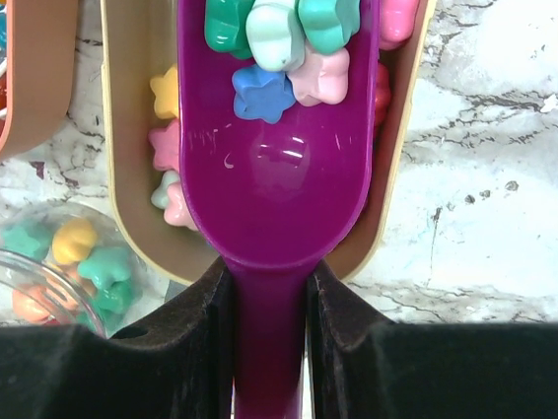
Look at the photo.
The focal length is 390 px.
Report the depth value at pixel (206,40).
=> 11.6 cm.
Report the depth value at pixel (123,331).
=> 7.3 cm.
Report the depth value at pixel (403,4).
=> 12.3 cm.
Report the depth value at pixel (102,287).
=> 18.8 cm.
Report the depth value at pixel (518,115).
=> 16.1 cm.
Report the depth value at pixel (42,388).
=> 3.4 cm.
